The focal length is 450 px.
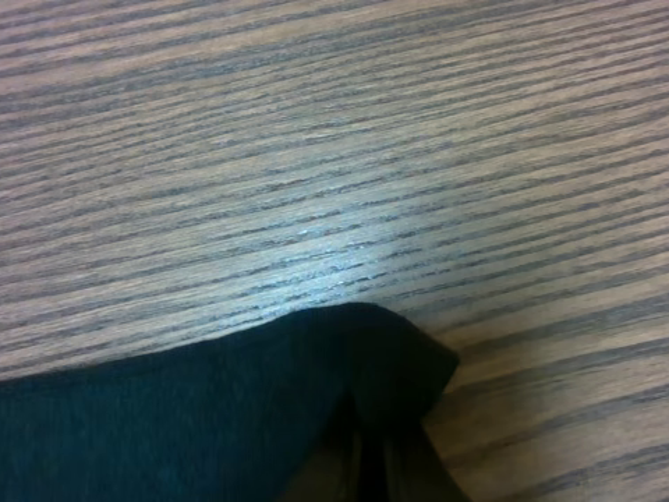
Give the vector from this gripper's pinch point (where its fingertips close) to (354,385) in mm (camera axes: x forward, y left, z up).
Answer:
(6, 3, 5)

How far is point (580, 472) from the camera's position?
0.309 feet

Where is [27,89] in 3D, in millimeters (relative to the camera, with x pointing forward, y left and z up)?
(124, 80, 42)

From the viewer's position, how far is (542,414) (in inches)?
3.83

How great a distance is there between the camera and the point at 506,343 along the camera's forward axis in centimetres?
10.1

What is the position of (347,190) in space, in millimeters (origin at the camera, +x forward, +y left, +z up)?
(112, -3, 15)

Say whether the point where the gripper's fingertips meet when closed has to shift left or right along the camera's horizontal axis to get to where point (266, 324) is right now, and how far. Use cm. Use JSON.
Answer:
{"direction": "left", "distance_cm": 2.3}

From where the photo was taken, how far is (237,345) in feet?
0.35

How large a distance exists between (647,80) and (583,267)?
54mm

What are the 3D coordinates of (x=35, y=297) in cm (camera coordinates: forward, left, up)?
(11.3, 7.1, -1.1)

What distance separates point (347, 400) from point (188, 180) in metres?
0.07

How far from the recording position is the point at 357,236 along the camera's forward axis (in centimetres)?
10.9

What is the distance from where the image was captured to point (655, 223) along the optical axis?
10.3 cm

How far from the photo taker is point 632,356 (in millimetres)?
98

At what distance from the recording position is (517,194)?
0.352ft

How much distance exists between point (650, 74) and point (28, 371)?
0.17 metres

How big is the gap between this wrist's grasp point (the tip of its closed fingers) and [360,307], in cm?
2.4

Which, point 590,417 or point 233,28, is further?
point 233,28

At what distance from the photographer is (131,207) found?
115mm

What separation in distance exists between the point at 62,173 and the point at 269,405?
78mm

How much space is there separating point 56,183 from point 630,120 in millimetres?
146

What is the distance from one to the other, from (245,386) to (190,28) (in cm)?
9.4

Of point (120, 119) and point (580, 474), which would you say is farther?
point (120, 119)
